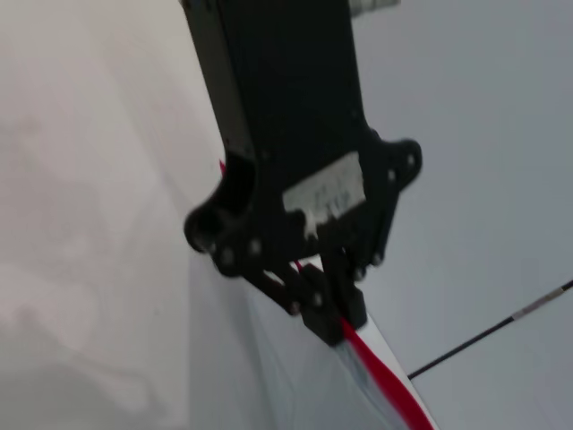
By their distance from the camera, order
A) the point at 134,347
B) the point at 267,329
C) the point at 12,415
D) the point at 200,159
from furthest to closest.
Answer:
the point at 200,159, the point at 267,329, the point at 134,347, the point at 12,415

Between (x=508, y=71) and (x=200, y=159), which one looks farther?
(x=200, y=159)

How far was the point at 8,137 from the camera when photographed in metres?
0.391

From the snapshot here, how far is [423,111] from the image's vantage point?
459 mm

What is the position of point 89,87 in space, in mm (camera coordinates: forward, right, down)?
(472, -175, -111)

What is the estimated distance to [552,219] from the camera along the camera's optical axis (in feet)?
1.300

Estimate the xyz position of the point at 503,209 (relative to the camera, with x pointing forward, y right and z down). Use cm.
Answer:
(42.0, 16.2, -0.5)

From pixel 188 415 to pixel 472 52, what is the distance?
333mm

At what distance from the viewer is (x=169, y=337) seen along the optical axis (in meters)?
0.368

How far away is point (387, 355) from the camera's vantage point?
0.490 metres

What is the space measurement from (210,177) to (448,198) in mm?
209

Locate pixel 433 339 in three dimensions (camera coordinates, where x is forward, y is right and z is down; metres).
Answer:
(0.472, 0.122, 0.107)

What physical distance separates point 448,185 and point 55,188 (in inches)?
11.95

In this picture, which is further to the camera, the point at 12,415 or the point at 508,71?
the point at 508,71

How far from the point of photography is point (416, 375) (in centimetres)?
48.6

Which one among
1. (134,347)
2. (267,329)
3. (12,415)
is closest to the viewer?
(12,415)

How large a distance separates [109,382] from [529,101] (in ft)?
1.123

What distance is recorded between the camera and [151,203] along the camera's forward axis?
432mm

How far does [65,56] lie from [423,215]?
0.340 metres

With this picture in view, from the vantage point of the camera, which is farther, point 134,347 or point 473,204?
point 473,204

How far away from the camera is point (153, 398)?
1.102 ft

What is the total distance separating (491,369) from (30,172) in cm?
38.1

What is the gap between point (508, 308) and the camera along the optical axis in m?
0.425
